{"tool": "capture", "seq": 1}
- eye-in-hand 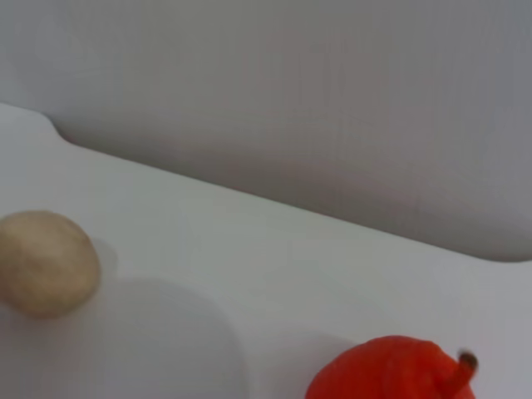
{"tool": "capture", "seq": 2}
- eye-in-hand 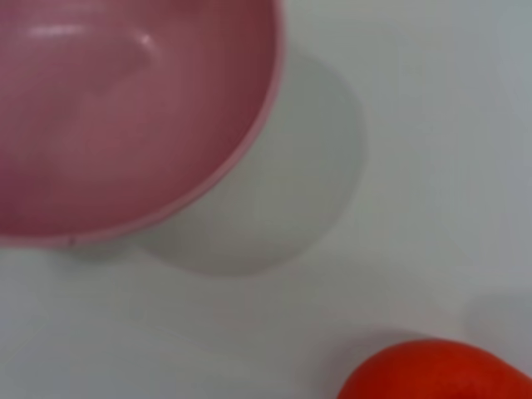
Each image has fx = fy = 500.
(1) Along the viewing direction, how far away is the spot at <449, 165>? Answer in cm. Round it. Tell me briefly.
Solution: I'd estimate 26 cm.
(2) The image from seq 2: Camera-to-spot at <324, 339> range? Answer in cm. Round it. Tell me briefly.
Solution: The spot at <324, 339> sits about 22 cm away.
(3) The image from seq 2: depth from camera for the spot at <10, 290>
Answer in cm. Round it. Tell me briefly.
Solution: That's 25 cm.
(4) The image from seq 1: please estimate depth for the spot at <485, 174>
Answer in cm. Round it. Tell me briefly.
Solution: That's 28 cm.
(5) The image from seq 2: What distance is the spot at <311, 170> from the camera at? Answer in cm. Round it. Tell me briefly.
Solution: Estimated at 27 cm.
